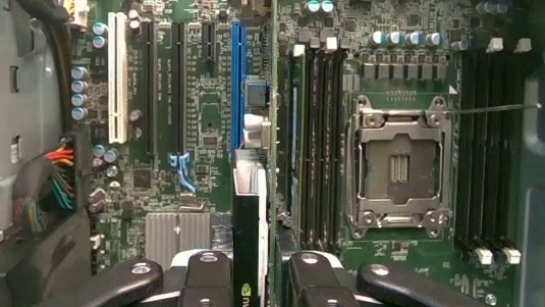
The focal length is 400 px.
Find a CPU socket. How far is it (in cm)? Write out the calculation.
Position in the image: (398, 163)
Endpoints: (397, 226), (399, 109)
Apparent size = √((399 - 397)² + (226 - 109)²) = 117 px
True size ≈ 8.3 cm
Depth = focal length · true size / apparent size = 400 · 8.3 / 117 = 28.4 cm
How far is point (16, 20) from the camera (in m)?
0.217
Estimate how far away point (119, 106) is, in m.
0.262
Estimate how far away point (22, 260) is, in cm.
17.9
